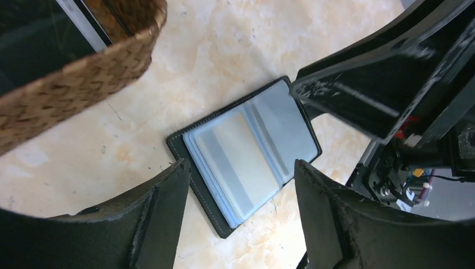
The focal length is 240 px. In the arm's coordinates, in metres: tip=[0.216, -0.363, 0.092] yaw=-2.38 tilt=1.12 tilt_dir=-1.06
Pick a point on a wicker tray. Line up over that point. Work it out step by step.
Wicker tray: at (42, 103)
Spot straight below the gripper: (204, 170)
Offset right in the image ~ -0.105 m
Offset up in the image ~ 0.029 m
Image right, in the arm's axes = (cos(yaw), sin(yaw)) = (cos(-2.38), sin(-2.38)) = (-0.724, -0.690)
Image up, in the arm's axes = (-sin(yaw), cos(yaw)) = (0.690, -0.724)
Move = offset right * image right + offset up * image up = -0.105 * (-0.724, -0.690) + 0.029 * (0.690, -0.724) = (0.096, 0.051) m
New position = tip + move = (0.216, -0.363) + (0.096, 0.051) = (0.312, -0.312) m
Distance to move = sqrt(0.096**2 + 0.051**2) = 0.109 m
Lined up before the move (within 0.02 m)? 0.109 >= 0.02, so no
